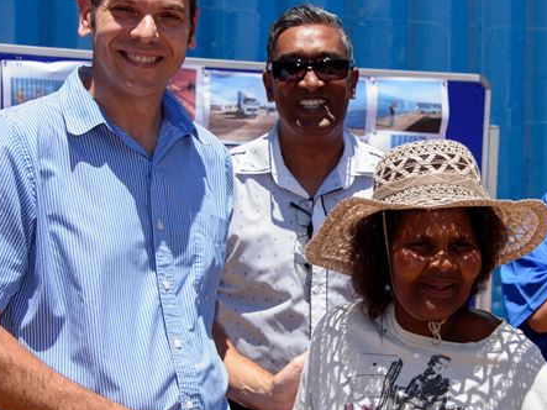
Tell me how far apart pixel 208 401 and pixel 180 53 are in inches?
27.4

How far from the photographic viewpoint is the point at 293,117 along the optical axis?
2596 millimetres

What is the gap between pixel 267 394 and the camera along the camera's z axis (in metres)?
2.33

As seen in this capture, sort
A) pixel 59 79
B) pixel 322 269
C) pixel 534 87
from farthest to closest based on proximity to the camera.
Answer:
1. pixel 534 87
2. pixel 59 79
3. pixel 322 269

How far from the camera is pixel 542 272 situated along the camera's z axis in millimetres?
2598

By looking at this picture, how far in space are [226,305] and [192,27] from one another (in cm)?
75

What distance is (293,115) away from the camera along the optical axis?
8.52ft

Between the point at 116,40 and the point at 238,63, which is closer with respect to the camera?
the point at 116,40

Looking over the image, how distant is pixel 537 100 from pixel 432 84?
82 cm

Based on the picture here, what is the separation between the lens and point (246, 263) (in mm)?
2474

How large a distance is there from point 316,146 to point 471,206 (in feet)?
2.52

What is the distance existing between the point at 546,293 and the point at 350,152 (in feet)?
2.06

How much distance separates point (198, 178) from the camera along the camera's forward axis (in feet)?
6.98

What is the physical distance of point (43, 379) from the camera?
5.69 ft

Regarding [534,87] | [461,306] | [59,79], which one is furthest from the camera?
[534,87]

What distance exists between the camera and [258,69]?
3233 mm

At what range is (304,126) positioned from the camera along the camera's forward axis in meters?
2.58

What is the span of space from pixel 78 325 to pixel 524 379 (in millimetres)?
815

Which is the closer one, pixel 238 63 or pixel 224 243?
pixel 224 243

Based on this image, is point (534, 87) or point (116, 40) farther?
point (534, 87)

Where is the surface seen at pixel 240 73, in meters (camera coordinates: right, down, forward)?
(-0.11, -0.42, 3.22)

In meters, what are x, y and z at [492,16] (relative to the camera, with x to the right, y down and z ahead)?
(0.87, -0.75, 3.97)

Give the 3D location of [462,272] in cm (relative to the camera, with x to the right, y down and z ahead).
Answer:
(35, 13, 185)
